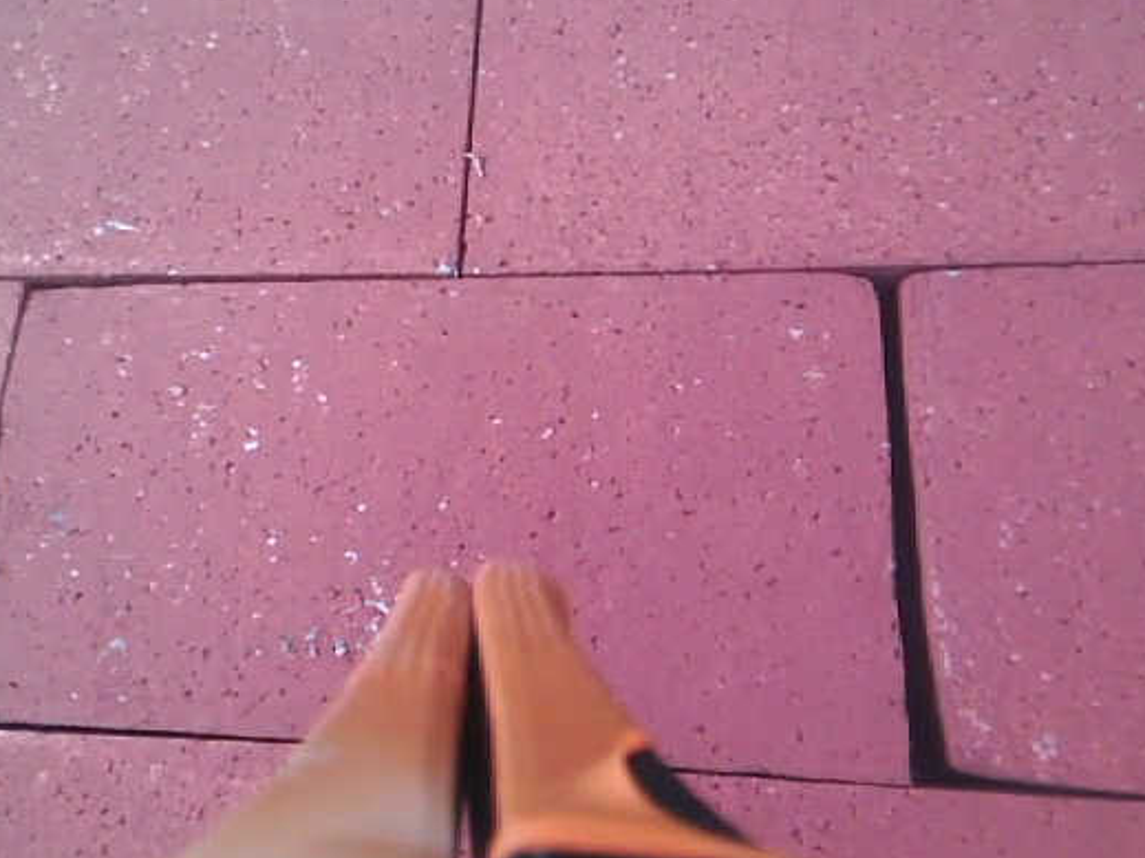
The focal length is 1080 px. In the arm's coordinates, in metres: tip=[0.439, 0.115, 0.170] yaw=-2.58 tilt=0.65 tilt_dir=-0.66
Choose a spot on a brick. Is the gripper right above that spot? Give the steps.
Brick: at (1046, 373)
Where the gripper would land: (619, 644)
Gap right in the image: about 0.098 m
Gap up in the image: about 0.062 m
Image right, in the arm's axes = (cos(yaw), sin(yaw)) = (cos(-2.58), sin(-2.58)) = (-0.846, -0.533)
Image up, in the arm's axes = (-sin(yaw), cos(yaw)) = (0.533, -0.846)
Move = gap right * image right + gap up * image up = 0.098 * (-0.846, -0.533) + 0.062 * (0.533, -0.846) = (-0.050, -0.105) m
New position = tip + move = (0.439, 0.115) + (-0.050, -0.105) = (0.389, 0.010) m
Length of the move = sqrt((-0.050)^2 + (-0.105)^2) = 0.116 m
Lined up (within 0.02 m)? 0.116 >= 0.02, so no
